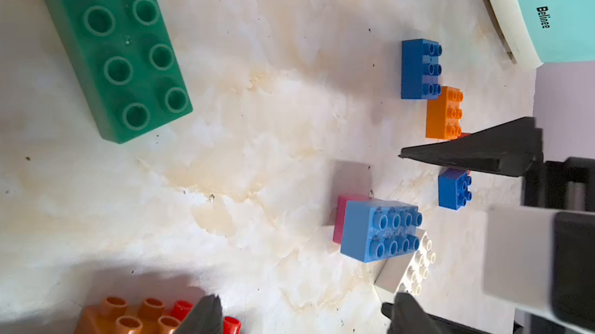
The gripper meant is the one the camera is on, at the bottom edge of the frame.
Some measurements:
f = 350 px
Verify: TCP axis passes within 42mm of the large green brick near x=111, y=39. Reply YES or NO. NO
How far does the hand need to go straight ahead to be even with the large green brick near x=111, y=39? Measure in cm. about 5.5cm
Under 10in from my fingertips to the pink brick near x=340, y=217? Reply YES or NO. YES
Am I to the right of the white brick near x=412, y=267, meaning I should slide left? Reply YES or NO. NO
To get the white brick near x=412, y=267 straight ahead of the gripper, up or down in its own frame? down
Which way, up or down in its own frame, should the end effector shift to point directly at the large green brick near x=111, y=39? up
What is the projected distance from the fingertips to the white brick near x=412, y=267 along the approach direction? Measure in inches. about 5.7in
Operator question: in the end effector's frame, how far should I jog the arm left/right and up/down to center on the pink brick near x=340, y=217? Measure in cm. 2.7cm right, 7.7cm down
